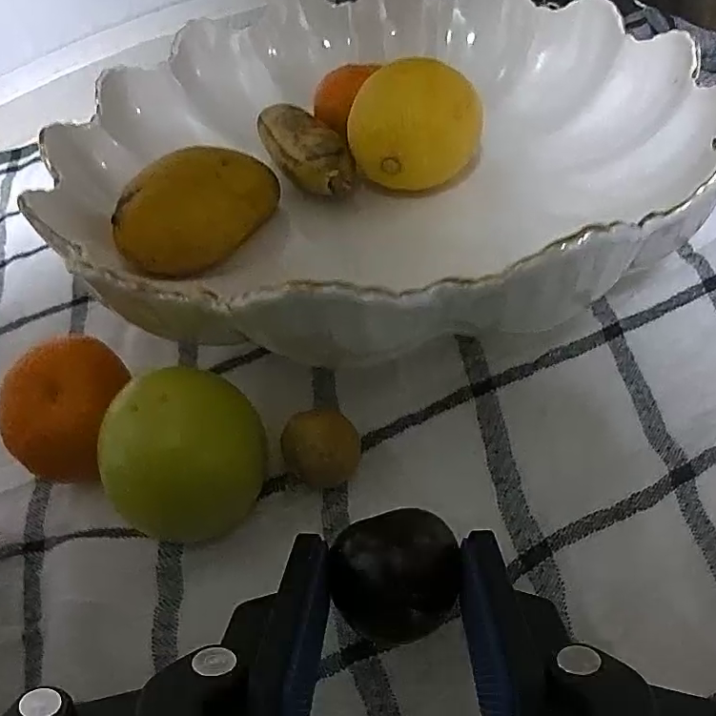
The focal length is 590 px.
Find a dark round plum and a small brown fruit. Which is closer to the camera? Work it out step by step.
Dark round plum: pixel (394, 587), depth ≈ 11.4 cm
Small brown fruit: pixel (319, 445), depth ≈ 15.8 cm
Comparison: 11.4 < 15.8
Answer: dark round plum
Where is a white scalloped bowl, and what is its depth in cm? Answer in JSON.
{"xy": [623, 236], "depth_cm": 12.1}
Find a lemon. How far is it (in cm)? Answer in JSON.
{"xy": [415, 123], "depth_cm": 21.0}
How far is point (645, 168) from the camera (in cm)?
21.5
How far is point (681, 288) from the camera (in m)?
0.207
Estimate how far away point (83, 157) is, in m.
0.215
